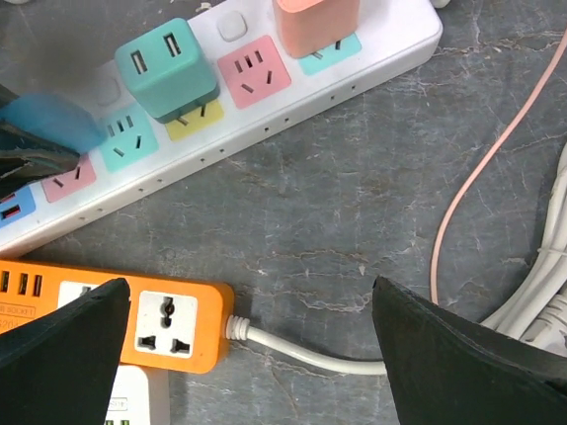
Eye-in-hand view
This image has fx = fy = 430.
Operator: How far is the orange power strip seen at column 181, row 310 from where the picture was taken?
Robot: roughly 235 millimetres
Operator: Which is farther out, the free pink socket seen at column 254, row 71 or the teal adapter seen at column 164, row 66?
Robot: the free pink socket
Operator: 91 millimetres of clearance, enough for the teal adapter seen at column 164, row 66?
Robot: yep
